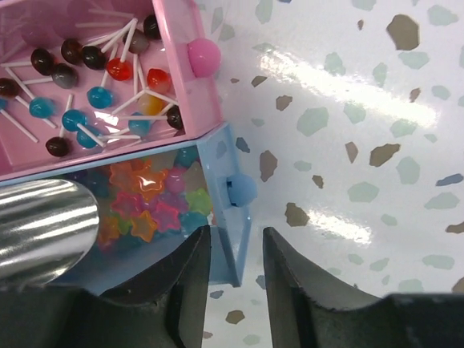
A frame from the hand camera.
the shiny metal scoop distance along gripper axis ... 0.5 centimeters
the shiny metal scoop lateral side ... left
